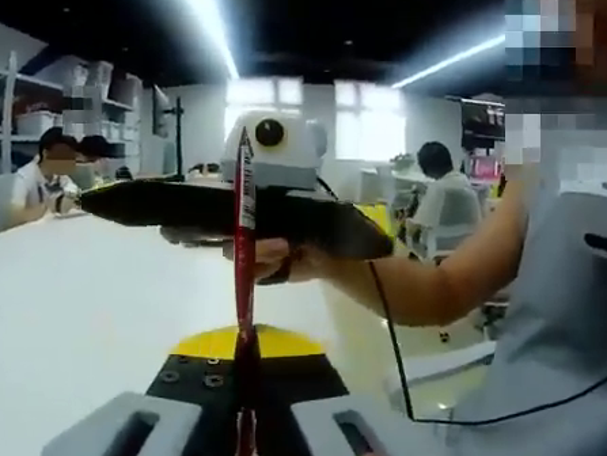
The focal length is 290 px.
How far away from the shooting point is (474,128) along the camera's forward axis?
2.251m

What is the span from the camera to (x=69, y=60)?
7.882ft

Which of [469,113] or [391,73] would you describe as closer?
[469,113]

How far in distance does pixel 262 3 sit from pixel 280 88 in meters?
2.279

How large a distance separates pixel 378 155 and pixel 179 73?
4.009m

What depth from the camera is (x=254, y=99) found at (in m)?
4.675

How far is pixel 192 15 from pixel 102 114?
1.930 meters

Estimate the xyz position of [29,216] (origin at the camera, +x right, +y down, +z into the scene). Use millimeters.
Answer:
(-1273, -7, 891)

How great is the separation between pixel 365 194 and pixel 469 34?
129.64 inches

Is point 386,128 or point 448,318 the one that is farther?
point 386,128

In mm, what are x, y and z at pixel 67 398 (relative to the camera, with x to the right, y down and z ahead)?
(-266, 222, 211)

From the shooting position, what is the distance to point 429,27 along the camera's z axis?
276.0 centimetres

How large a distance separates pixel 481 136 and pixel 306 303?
2619mm

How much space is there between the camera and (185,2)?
7.030 feet

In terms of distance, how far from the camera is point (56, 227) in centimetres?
84.3

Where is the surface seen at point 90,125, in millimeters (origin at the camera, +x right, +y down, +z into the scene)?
(-2526, -1185, 2581)

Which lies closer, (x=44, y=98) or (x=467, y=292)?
(x=467, y=292)

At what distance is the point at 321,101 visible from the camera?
485.7 centimetres

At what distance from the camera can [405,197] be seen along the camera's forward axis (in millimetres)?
4048

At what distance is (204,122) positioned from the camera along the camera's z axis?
15.151 ft

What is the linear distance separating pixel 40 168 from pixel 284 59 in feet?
13.617

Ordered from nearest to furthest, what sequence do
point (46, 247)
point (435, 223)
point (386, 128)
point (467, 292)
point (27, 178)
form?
1. point (467, 292)
2. point (46, 247)
3. point (27, 178)
4. point (435, 223)
5. point (386, 128)

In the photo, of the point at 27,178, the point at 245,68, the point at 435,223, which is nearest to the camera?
the point at 27,178
